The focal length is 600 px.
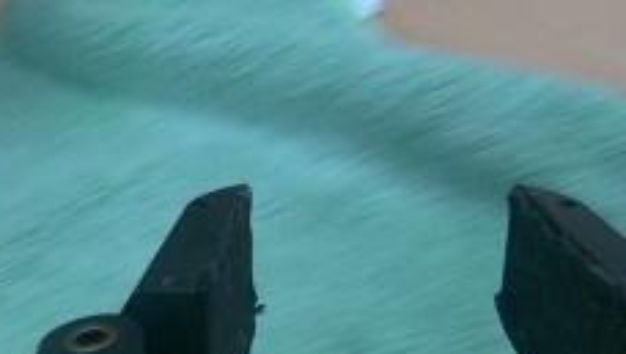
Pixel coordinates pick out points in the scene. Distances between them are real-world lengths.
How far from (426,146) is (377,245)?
0.115ft

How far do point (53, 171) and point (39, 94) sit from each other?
1.91 inches

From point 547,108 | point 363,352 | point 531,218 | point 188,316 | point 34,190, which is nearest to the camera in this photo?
point 188,316

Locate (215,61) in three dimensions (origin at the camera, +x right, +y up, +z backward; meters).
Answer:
(-0.035, 0.042, -0.221)

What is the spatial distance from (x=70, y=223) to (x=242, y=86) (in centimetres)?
7.6

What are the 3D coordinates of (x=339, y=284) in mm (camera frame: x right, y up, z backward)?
(8, -31, -171)

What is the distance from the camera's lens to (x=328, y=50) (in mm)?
206

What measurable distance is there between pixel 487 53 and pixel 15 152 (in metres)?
0.183

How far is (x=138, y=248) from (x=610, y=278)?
0.150 meters

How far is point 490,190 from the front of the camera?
179 millimetres

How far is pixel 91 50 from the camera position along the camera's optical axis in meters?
0.241

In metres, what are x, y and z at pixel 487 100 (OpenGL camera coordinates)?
(0.053, 0.023, -0.182)

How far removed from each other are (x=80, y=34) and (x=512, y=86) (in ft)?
0.551

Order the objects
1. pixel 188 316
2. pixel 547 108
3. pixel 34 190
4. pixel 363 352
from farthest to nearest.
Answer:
1. pixel 34 190
2. pixel 547 108
3. pixel 363 352
4. pixel 188 316

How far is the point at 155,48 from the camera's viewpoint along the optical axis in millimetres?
230

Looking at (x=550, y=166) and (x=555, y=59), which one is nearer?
(x=550, y=166)

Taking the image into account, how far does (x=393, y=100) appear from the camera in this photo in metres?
0.190

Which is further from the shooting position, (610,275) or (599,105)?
(599,105)

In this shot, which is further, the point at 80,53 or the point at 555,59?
the point at 80,53

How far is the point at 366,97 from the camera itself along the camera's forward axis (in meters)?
0.195

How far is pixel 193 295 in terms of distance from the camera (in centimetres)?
6.6

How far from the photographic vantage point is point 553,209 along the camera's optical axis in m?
0.089

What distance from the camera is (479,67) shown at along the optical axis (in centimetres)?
18.9
